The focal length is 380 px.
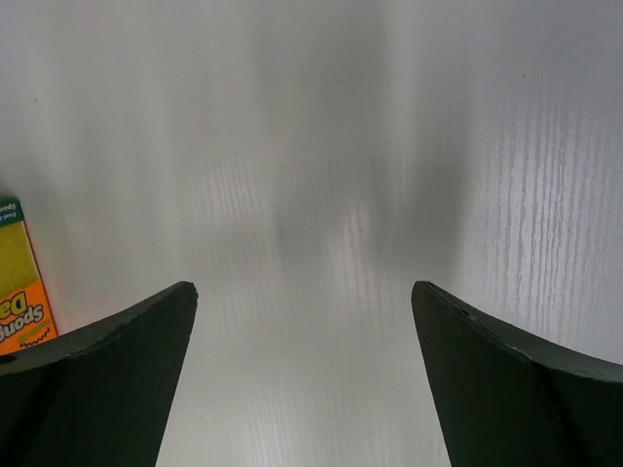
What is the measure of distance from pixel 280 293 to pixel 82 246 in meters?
0.142

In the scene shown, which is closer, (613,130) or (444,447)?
(613,130)

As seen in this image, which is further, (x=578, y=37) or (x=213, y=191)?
(x=213, y=191)

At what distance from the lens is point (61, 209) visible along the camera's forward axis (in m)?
0.248

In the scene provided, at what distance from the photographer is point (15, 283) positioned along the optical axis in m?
0.249

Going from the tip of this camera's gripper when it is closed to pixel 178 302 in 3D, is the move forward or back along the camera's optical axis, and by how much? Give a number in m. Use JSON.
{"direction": "back", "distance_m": 0.020}

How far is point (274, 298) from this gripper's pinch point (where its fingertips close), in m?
0.070

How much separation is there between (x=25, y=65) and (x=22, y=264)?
127 mm

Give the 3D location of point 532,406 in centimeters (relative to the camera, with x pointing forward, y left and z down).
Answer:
(7.0, -4.1, 3.2)

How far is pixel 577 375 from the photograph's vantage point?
0.062m

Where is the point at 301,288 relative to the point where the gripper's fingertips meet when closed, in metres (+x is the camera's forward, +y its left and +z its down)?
(0.060, 0.002, 0.008)

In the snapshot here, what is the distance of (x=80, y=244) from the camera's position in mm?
250

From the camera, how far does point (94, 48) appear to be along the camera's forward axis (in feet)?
0.692

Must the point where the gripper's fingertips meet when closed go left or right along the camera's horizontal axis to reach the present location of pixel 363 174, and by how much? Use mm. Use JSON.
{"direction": "right", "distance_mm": 29}

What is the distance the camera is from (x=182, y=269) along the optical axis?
230mm

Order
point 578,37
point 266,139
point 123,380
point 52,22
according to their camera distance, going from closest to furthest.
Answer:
1. point 123,380
2. point 578,37
3. point 266,139
4. point 52,22

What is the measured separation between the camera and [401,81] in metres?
0.168

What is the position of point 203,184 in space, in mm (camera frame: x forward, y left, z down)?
(211, 60, -29)

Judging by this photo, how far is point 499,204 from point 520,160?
2.1 cm

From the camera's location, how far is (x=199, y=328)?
9.35 inches

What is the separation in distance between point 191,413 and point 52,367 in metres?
0.215

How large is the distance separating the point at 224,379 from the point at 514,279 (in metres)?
0.178

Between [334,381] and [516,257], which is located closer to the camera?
[516,257]

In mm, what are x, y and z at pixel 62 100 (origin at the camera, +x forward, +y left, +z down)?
(226, 149, -82)

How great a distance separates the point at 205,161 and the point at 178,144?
1.9cm

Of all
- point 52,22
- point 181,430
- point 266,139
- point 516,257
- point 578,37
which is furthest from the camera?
point 181,430

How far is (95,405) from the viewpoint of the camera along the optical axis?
0.080 metres
